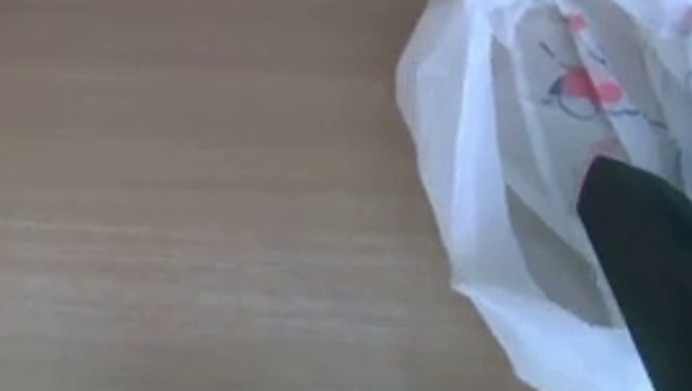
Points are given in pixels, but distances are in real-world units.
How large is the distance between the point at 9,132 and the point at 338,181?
0.679 feet

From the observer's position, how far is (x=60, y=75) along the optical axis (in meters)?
0.549

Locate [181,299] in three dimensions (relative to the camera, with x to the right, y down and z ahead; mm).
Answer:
(-92, 58, 468)

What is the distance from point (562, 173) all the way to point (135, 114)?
10.48 inches

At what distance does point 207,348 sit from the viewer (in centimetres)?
45.3

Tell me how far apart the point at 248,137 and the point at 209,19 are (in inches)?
4.33

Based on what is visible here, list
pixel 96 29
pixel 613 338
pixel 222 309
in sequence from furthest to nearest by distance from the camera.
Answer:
pixel 96 29, pixel 222 309, pixel 613 338

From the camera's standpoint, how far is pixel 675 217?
119mm

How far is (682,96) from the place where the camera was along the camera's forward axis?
57.8cm

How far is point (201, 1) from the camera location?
0.611 m

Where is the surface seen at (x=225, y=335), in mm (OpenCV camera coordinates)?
(-66, 76, 460)

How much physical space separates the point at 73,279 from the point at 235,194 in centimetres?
11.1

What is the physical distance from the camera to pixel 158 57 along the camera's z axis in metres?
0.573

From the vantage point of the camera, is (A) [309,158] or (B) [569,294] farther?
(A) [309,158]

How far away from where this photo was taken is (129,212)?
19.49 inches

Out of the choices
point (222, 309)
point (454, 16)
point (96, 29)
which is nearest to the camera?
point (222, 309)

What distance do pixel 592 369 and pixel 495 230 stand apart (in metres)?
0.105

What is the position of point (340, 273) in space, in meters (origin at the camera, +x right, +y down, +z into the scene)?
(-0.005, 0.045, 0.496)

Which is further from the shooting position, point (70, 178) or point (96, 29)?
point (96, 29)

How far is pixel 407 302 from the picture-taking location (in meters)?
0.493

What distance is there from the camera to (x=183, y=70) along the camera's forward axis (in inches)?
22.44

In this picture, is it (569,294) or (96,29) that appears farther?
(96,29)

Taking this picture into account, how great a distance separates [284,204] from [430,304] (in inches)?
4.03
